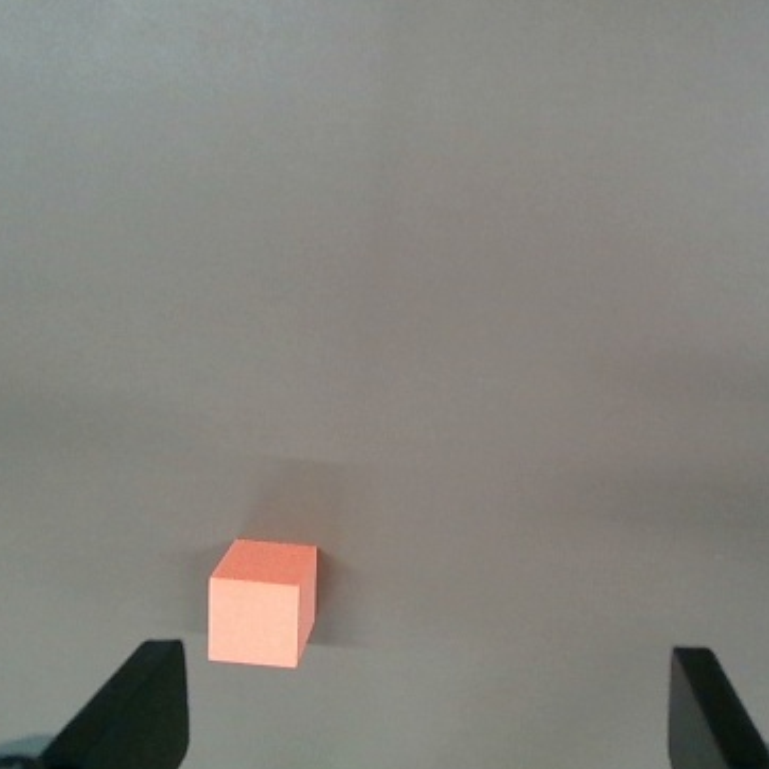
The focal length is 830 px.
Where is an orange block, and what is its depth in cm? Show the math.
Position in the image: (260, 580)
Opposite edges: (256, 664), (266, 542)
Span in pixels = √((266 - 256)² + (664 - 542)²) = 122 px
Real span ≈ 8.3 cm
Distance = focal length × real span / span in pixels = 830 × 8.3 / 122 = 56.5 cm
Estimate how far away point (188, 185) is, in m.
0.53
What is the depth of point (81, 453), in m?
0.58
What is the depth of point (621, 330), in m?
0.56
